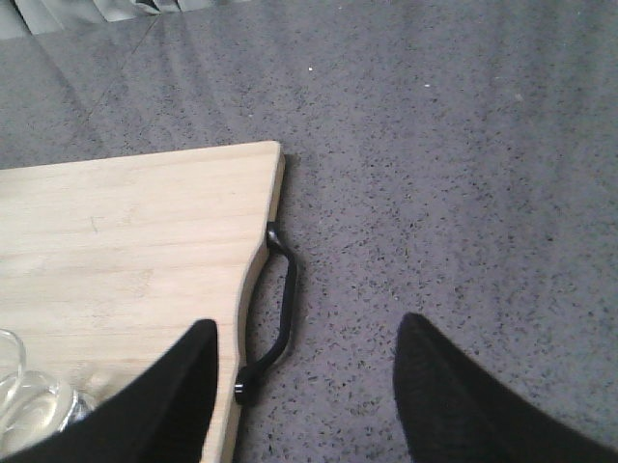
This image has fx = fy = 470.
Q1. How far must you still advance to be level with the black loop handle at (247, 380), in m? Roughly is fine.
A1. 0.09

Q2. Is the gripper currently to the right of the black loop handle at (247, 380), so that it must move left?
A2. Yes.

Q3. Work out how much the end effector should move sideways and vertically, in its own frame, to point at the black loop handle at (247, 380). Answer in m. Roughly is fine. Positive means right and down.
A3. (-0.03, 0.08)

